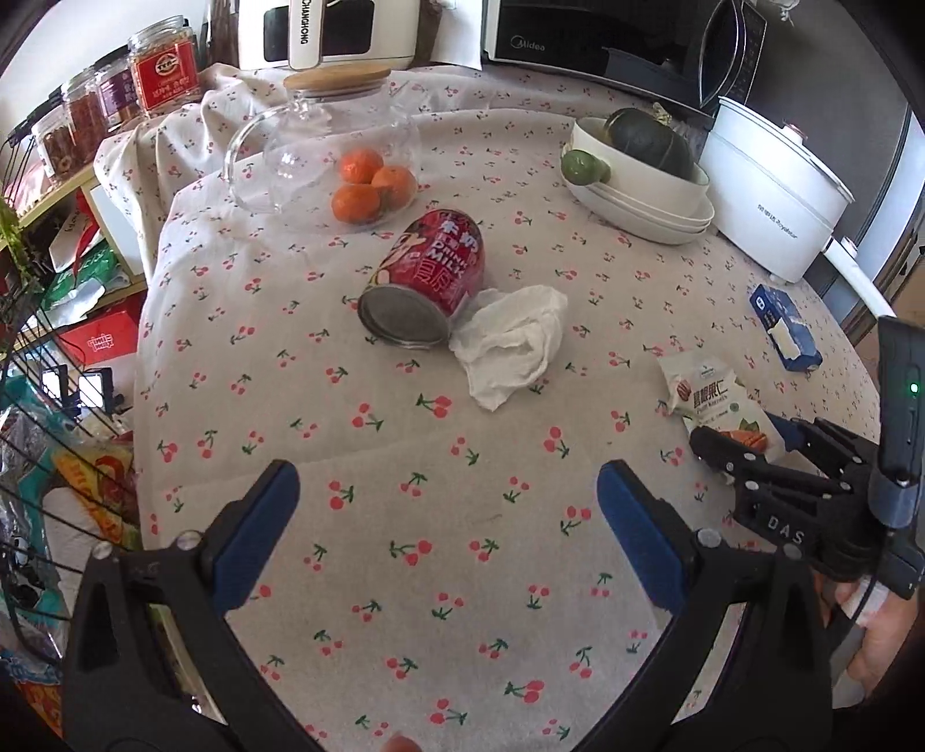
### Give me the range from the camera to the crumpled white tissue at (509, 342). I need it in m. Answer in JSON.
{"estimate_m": 0.181}

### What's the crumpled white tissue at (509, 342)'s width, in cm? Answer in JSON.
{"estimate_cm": 5.2}

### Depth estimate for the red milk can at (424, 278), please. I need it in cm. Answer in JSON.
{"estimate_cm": 16.7}

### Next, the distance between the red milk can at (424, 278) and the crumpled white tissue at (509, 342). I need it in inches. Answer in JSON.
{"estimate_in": 2.1}

